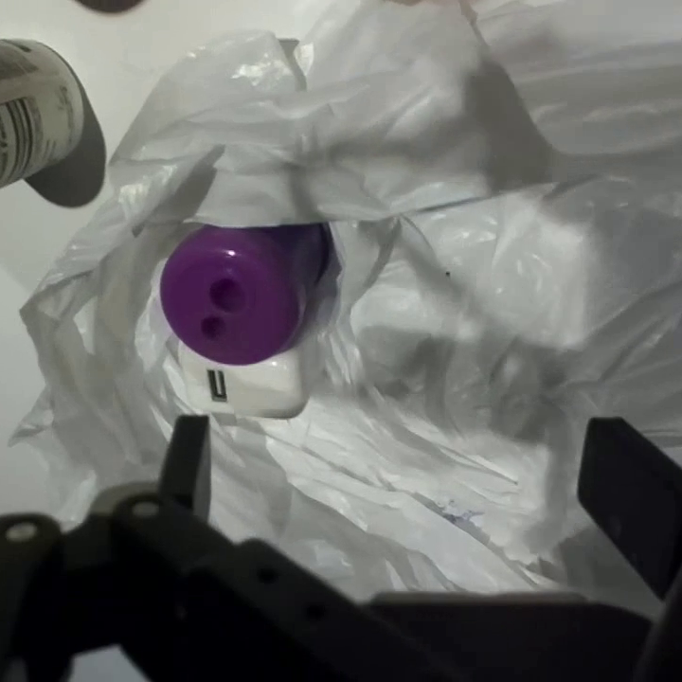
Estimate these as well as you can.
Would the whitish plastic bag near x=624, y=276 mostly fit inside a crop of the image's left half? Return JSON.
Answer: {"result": "no"}
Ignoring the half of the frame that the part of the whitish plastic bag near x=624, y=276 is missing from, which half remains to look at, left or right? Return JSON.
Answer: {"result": "right"}
